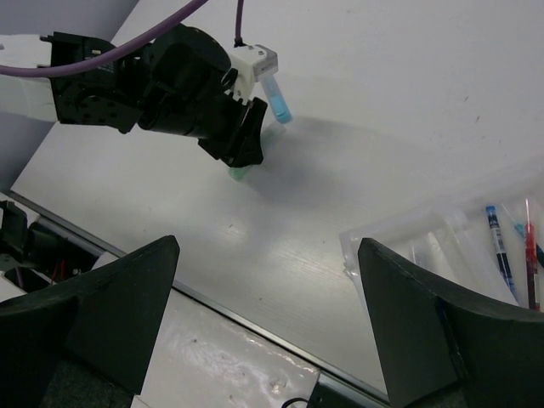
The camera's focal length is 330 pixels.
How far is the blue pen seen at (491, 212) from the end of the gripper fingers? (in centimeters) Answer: 35.5 cm
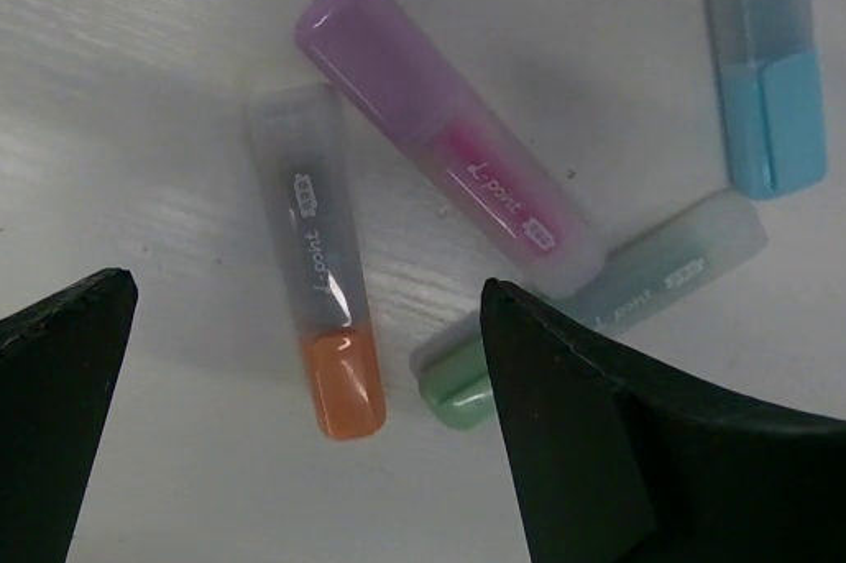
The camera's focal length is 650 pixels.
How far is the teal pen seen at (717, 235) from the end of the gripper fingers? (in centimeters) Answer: 13.6 cm
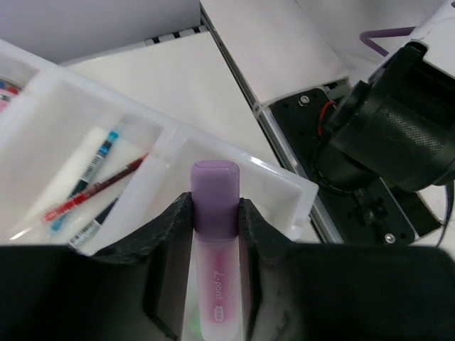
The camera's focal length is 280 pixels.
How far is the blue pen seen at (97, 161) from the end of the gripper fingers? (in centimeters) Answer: 18.4 cm
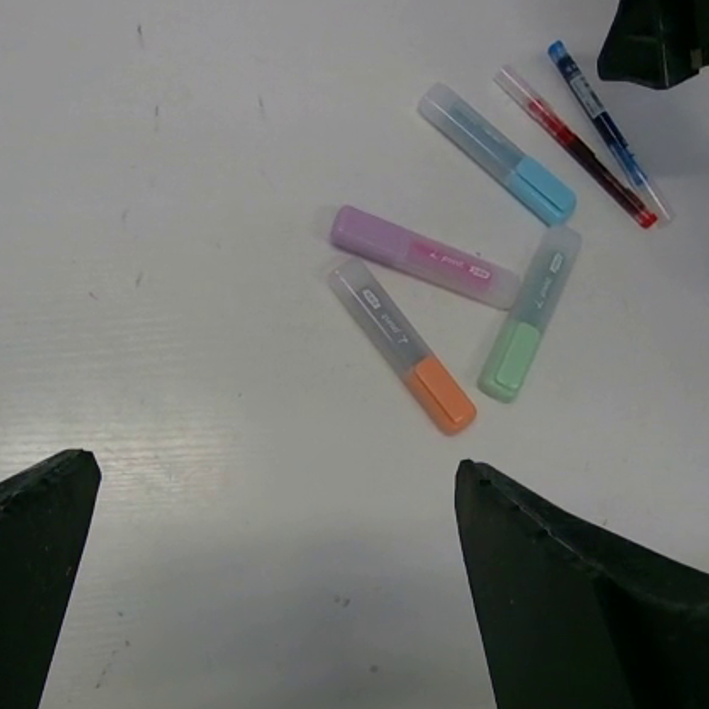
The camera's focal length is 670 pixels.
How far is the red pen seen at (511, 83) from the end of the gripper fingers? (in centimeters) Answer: 38.5 cm
